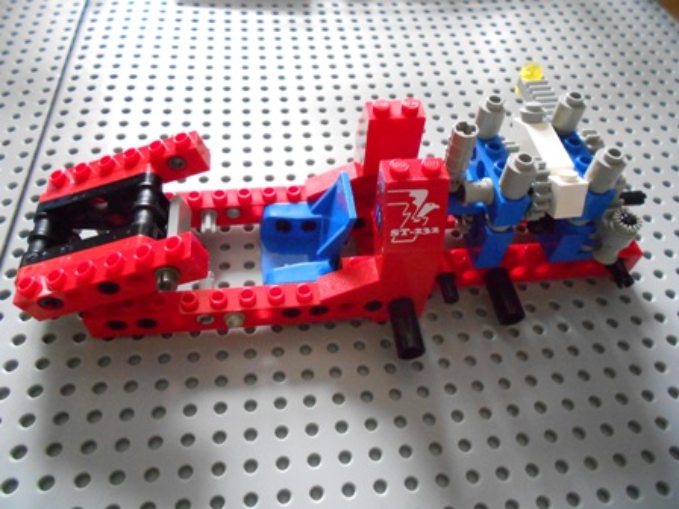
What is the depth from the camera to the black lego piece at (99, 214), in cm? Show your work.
Opposite edges: (29, 235), (168, 206)
Physical size across the line of sight ≈ 4.1 cm
Apparent size = √((168 - 29)² + (235 - 206)²) = 142 px
Focal length ≈ 510 px
Distance = focal length × physical size / apparent size = 510 × 4.1 / 142 = 14.7 cm
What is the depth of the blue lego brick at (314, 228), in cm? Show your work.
Opposite edges: (346, 172), (264, 283)
Physical size across the line of sight ≈ 4.2 cm
Apparent size = √((346 - 264)² + (283 - 172)²) = 138 px
Distance = focal length × physical size / apparent size = 510 × 4.2 / 138 = 15.5 cm
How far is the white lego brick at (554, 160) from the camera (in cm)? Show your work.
Opposite edges: (518, 116), (563, 218)
Physical size across the line of sight ≈ 3.2 cm
Apparent size = √((563 - 518)² + (218 - 116)²) = 111 px
Distance = focal length × physical size / apparent size = 510 × 3.2 / 111 = 14.7 cm
